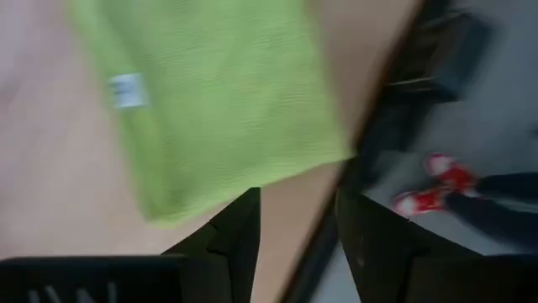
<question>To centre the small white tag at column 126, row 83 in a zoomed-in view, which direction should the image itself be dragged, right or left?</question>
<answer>right</answer>
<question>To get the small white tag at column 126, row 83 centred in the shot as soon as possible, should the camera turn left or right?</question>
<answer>left</answer>
